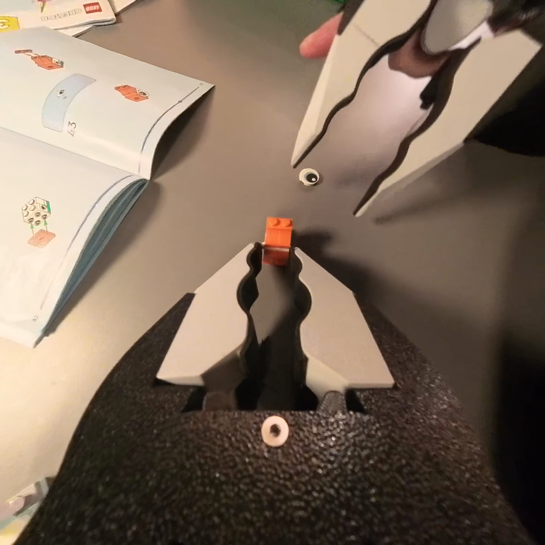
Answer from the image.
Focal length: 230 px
(1) How far from the camera would you say the spot at (232, 500) is?
(A) 1.6 inches (B) 3.2 inches (C) 6.2 inches
Solution: A
(2) How far from the camera would you say the spot at (533, 224) is?
(A) 3.0 inches (B) 4.8 inches (C) 7.5 inches
Solution: C
(3) How far from the camera would you say the spot at (382, 369) is?
(A) 2.6 inches (B) 1.0 inches (C) 1.6 inches
Solution: A
(4) How far from the camera would you say the spot at (130, 101) is?
(A) 2.5 inches (B) 7.0 inches (C) 3.5 inches (D) 4.9 inches
Solution: B
(5) How far from the camera would you say the spot at (274, 202) is?
(A) 13.2 inches (B) 7.0 inches
Solution: B
(6) How far from the camera would you say the spot at (411, 110) is?
(A) 5.2 inches (B) 3.0 inches (C) 15.3 inches (D) 8.9 inches
Solution: D
